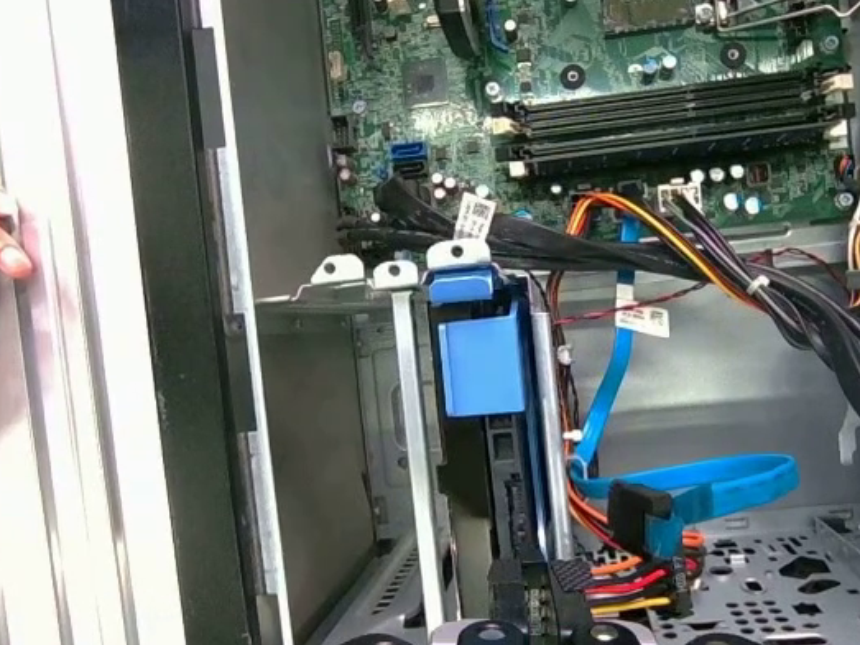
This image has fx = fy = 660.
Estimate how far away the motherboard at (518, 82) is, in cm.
30.6
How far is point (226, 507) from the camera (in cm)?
17.1
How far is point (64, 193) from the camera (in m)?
0.361
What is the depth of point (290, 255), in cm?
24.9
